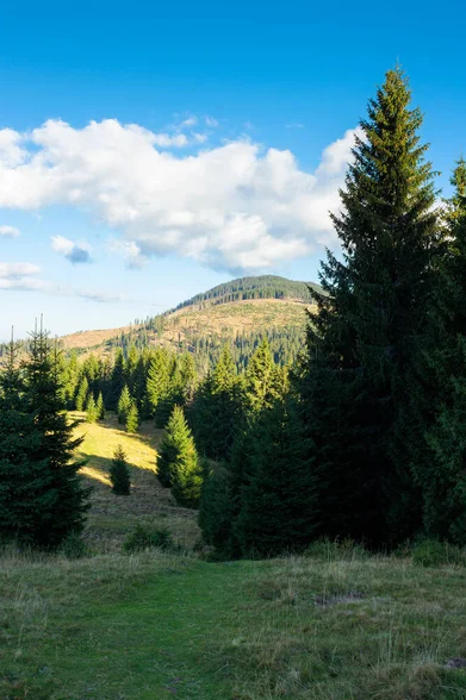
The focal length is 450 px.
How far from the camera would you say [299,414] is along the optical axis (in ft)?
57.2

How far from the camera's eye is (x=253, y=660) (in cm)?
583

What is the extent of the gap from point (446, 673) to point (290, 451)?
34.0 ft

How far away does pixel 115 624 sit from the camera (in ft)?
23.9

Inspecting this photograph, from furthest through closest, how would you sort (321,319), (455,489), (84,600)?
(321,319) → (455,489) → (84,600)

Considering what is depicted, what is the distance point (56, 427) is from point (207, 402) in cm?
4753

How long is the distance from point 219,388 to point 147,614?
57.2 metres

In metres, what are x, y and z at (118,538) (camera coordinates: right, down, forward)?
(-6.03, 9.96, 23.55)

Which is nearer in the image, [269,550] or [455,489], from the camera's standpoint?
[455,489]

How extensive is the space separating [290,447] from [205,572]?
5469 mm

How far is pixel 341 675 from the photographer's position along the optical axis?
5321 mm

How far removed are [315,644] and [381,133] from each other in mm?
19437

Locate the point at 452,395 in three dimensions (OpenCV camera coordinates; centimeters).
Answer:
(606, 127, 1233)

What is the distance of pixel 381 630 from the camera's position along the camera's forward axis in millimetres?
6533

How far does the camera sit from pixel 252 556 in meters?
14.9

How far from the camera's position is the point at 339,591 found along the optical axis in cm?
881

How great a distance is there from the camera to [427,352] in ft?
42.1

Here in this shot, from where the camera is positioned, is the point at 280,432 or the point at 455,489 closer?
the point at 455,489

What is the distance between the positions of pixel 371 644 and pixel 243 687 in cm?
192

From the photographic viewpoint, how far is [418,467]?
13.7m

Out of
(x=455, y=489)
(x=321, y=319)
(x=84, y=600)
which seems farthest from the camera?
(x=321, y=319)

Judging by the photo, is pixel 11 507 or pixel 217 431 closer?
pixel 11 507

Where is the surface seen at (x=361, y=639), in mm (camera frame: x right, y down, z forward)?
(1783, 4020, 6196)
